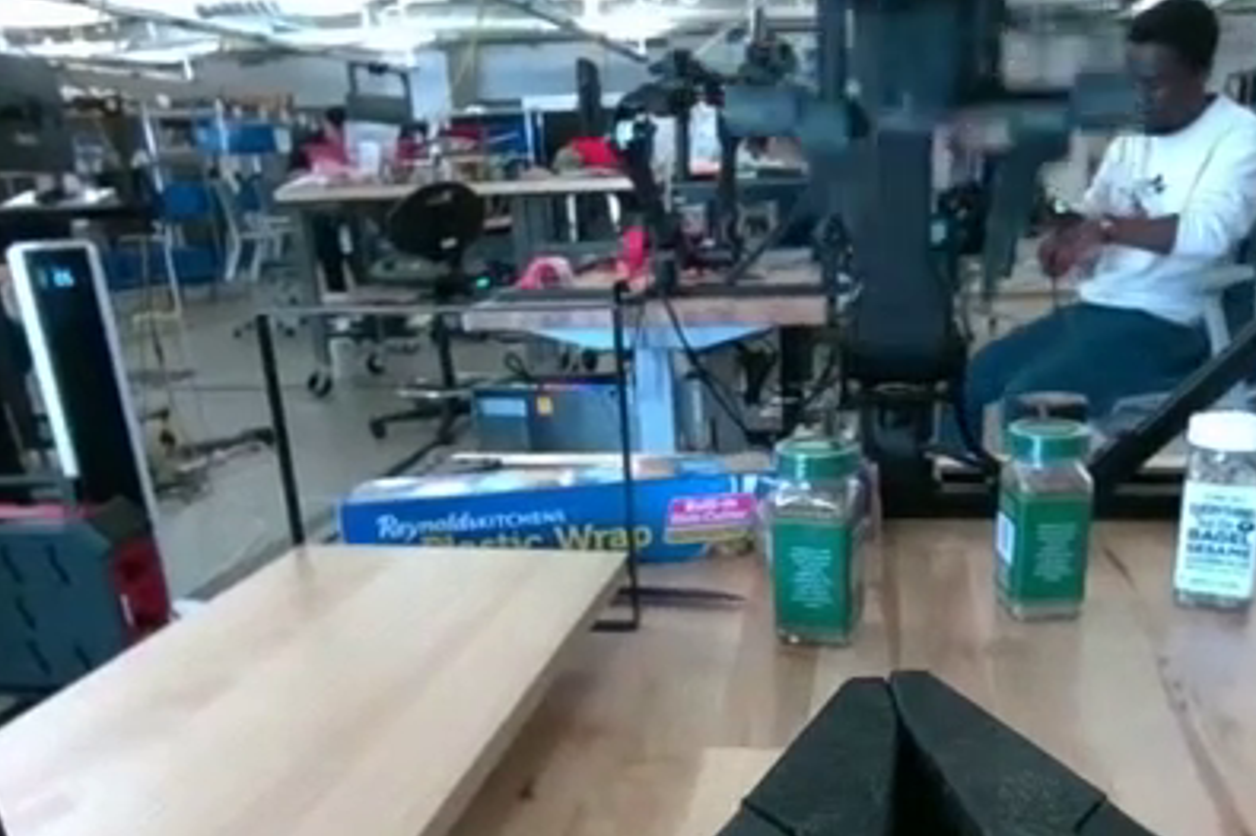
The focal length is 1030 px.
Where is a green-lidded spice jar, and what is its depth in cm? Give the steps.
Pixel: (1047, 484)
Edge pixels: (1044, 421), (1044, 615)
Apparent span = 615 - 421 = 194 px
Actual span: about 10.9 cm
Distance = focal length * actual span / apparent span = 1030 * 10.9 / 194 = 57.9 cm
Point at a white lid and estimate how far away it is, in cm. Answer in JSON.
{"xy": [1232, 433], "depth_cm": 56.4}
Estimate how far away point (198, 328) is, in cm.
400.1
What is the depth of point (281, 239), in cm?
403.3
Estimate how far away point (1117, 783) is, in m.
0.429
